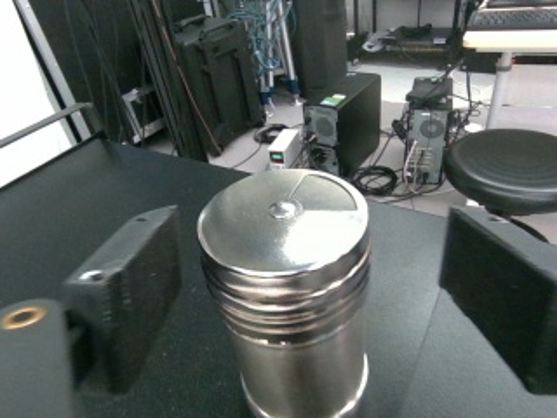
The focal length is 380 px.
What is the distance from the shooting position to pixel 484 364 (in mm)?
134

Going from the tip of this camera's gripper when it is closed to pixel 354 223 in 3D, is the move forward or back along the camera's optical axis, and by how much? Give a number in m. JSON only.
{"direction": "back", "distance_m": 0.028}

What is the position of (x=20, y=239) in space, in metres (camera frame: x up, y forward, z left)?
(-0.019, 0.230, 0.159)

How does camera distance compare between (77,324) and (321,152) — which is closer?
(77,324)

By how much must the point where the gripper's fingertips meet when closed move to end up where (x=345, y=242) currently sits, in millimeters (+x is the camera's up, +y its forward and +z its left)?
(-1, -33, -6)

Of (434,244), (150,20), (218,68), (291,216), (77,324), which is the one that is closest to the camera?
(77,324)

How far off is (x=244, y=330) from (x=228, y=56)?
193.1 cm

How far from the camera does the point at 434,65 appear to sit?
251.8 centimetres

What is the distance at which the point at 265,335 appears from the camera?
3.40 inches

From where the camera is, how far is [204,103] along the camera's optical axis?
1.813m

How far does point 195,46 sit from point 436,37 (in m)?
1.705

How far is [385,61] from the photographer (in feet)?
9.057

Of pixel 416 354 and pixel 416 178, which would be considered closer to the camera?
pixel 416 354

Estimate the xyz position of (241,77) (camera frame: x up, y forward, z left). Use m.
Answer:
(0.678, 1.946, 0.194)

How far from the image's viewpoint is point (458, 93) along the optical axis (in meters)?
2.126

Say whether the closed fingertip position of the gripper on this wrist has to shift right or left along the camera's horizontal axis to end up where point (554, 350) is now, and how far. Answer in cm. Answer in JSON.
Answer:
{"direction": "right", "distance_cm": 3.9}

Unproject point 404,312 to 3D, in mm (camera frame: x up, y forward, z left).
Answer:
(-42, 155, -52)

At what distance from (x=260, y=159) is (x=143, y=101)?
2.346ft

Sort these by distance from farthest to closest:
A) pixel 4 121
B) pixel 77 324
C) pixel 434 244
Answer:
pixel 4 121 → pixel 434 244 → pixel 77 324

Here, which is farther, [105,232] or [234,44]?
[234,44]

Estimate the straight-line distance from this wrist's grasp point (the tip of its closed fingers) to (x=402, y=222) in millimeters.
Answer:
104

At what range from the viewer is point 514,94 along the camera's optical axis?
4.548ft

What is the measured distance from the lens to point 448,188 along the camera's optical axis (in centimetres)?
155.9

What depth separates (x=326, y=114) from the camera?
1.466m

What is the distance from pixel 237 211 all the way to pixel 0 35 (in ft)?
5.679

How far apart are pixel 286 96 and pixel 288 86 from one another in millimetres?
75

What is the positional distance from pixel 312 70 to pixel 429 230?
221.9 cm
